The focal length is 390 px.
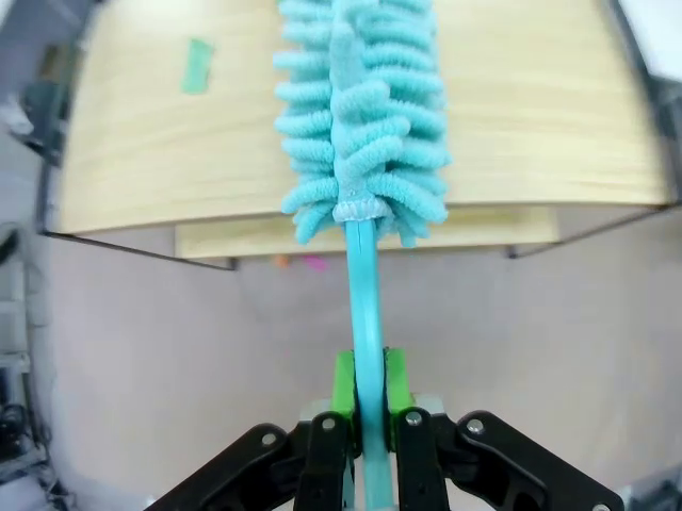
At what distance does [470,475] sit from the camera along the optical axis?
9.8 centimetres

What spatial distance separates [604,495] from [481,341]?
1.531 ft

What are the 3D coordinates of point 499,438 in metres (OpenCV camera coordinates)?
(0.043, 0.050, 0.095)

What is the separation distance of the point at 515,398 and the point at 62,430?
0.82 metres

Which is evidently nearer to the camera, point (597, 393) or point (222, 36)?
point (222, 36)

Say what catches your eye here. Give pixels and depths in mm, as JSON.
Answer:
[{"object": "teal duster", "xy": [356, 128], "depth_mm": 126}]

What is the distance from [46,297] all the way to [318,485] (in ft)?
2.55

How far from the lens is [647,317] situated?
19.04 inches

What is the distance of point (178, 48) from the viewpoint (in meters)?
0.21

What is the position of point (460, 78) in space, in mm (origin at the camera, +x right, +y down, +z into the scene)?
(65, -103, 194)

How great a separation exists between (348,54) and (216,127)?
0.11m

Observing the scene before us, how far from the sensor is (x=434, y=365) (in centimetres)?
51.3

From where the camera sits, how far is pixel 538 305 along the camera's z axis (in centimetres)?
50.6

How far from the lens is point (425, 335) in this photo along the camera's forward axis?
1.700 ft

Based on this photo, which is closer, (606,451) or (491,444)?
(491,444)

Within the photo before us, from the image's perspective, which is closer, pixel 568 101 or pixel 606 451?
pixel 568 101

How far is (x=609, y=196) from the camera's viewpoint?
0.18 meters

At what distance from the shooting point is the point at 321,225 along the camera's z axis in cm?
14.5
